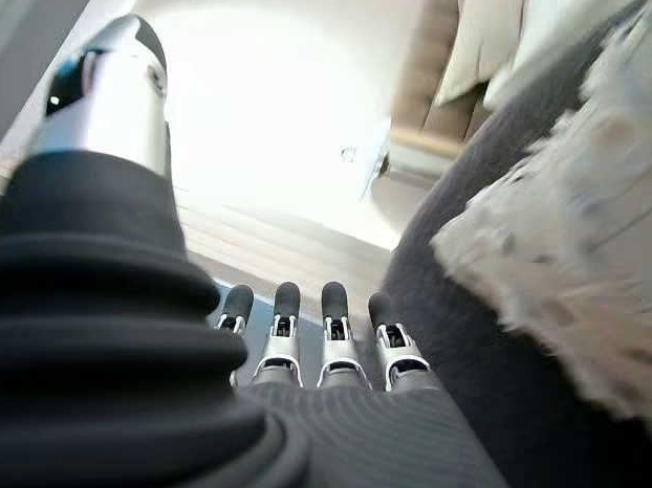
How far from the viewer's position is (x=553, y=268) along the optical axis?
11.99 inches

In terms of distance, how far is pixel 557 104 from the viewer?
1.294 ft

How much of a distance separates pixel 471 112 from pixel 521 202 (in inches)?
69.96

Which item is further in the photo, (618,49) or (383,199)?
(383,199)

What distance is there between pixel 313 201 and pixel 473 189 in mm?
1270

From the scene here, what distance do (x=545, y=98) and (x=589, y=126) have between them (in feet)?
0.625

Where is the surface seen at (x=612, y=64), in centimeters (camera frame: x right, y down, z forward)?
(19.4, -12.4, 24.0)

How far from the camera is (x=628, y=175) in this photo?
0.237 m

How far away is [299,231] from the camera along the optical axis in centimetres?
162.5

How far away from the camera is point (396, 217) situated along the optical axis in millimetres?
1796

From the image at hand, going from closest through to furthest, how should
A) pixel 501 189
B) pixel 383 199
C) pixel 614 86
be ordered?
pixel 614 86 < pixel 501 189 < pixel 383 199

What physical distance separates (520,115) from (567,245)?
23.0 cm

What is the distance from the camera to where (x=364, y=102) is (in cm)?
186.5

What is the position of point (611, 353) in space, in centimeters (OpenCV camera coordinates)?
(24.0, 9.2, 31.0)

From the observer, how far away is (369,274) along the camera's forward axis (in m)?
1.568

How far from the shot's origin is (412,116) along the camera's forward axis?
1.861 meters

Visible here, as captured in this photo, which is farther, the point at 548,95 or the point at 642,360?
the point at 548,95

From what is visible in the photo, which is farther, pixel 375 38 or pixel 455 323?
pixel 375 38

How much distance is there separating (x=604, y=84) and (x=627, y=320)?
0.575 ft

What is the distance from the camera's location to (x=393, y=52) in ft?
6.315

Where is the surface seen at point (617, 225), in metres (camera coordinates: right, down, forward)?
(0.200, -0.013, 0.250)

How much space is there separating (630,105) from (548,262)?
0.131m

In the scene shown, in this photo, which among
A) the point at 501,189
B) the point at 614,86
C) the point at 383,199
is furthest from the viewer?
the point at 383,199
